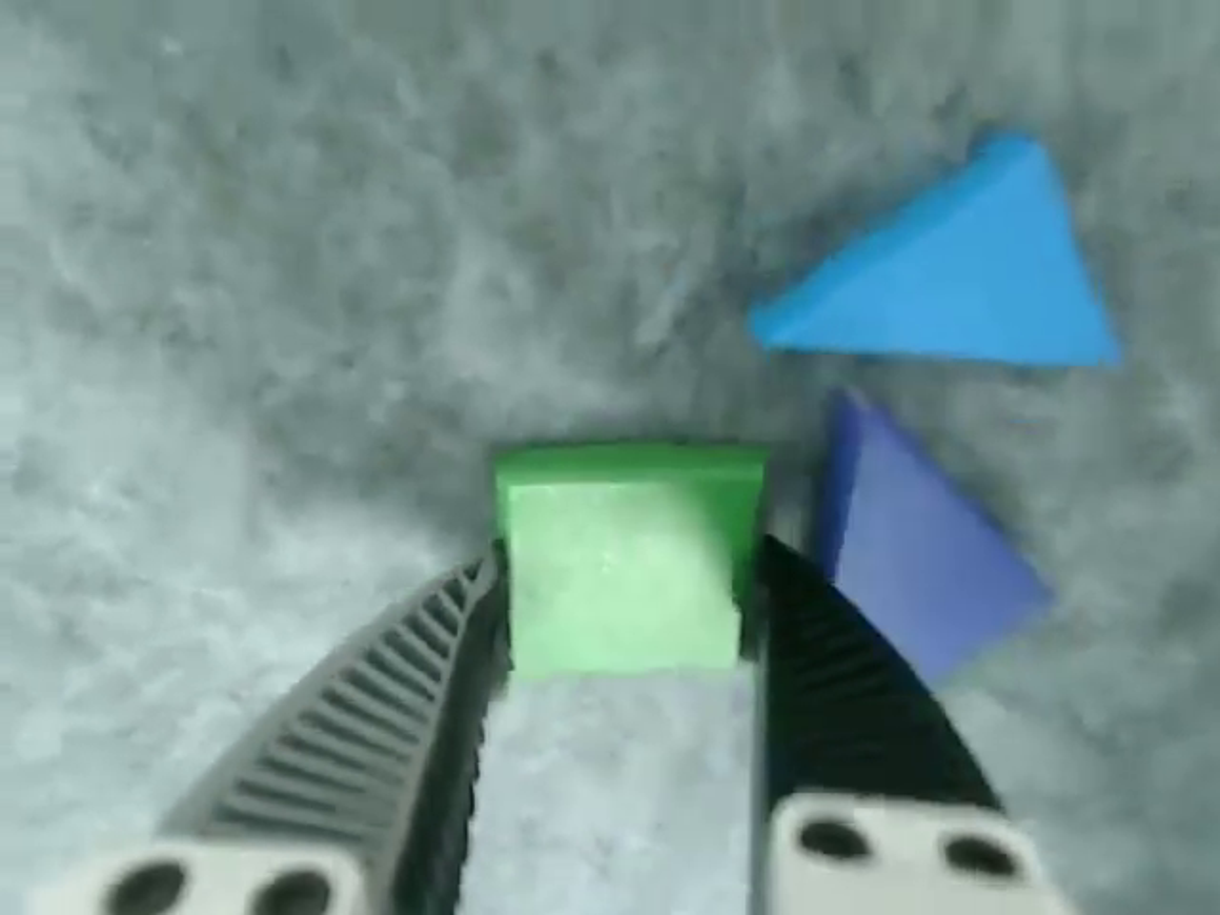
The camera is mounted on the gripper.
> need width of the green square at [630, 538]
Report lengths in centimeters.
Close to 3 cm.
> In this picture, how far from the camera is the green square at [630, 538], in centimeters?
Depth: 11 cm.
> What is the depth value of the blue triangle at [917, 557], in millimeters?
The camera is 121 mm from the blue triangle at [917, 557].
